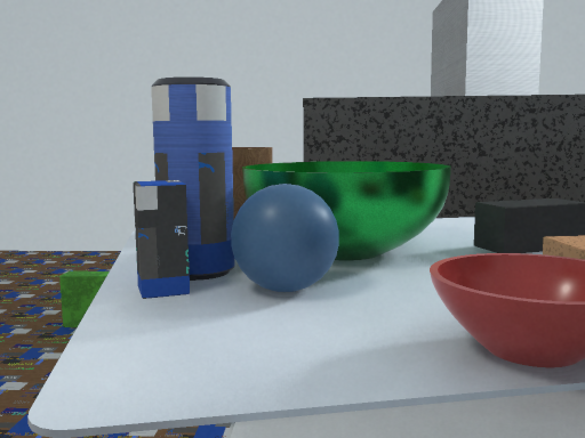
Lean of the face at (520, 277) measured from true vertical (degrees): 31
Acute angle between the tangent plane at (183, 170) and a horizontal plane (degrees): 90
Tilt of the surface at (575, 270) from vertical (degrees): 20
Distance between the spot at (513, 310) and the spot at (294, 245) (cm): 14
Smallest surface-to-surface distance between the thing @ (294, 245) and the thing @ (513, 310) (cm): 7
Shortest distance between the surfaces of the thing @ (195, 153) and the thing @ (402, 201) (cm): 2
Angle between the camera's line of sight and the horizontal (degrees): 8
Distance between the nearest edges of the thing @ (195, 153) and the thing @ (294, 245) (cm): 2
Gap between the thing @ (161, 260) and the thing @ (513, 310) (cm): 15
